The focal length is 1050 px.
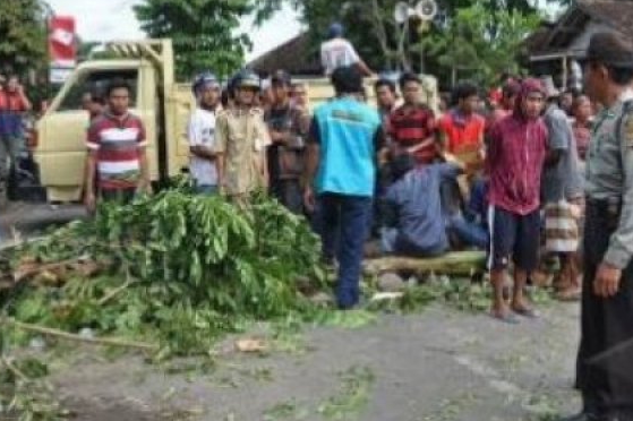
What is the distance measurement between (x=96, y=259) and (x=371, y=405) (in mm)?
2620

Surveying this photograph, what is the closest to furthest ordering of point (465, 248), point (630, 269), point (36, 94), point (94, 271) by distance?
point (630, 269) → point (94, 271) → point (465, 248) → point (36, 94)

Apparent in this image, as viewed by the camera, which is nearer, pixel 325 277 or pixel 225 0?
pixel 325 277

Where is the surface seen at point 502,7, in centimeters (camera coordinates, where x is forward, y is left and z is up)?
(3265, -583, 638)

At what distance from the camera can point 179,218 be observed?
23.0ft

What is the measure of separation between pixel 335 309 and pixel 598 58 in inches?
132

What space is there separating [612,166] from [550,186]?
3.44 m

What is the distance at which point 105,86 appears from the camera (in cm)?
1204

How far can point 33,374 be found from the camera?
594 cm

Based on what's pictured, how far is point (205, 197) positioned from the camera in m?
7.28

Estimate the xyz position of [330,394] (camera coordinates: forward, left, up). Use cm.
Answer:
(573, -7, -100)

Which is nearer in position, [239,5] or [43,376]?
[43,376]

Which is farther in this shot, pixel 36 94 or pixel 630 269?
pixel 36 94

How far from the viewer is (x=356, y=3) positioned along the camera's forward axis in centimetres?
2883

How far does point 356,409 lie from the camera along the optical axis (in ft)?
17.9

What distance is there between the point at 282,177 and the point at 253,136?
1.78m

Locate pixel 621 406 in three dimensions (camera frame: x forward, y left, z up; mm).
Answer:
(4665, -1360, -878)

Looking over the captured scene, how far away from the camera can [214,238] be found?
698cm

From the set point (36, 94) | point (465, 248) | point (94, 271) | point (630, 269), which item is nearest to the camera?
point (630, 269)

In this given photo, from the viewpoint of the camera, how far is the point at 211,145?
924 centimetres

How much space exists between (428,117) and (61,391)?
15.3 feet

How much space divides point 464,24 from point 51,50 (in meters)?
10.4

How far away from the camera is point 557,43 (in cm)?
3392
